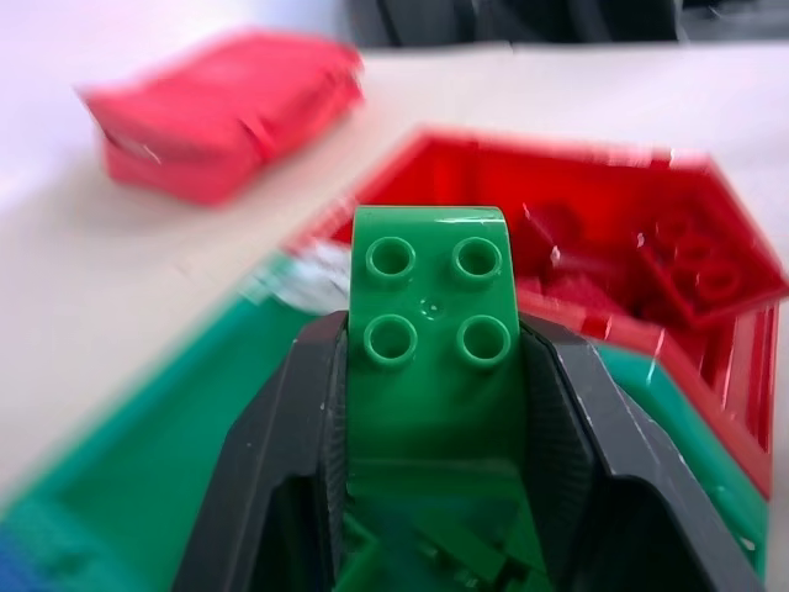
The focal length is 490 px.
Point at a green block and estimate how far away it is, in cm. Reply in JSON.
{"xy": [434, 360], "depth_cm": 8.6}
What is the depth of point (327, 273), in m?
0.186
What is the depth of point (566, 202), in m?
0.243
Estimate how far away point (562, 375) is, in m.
0.070
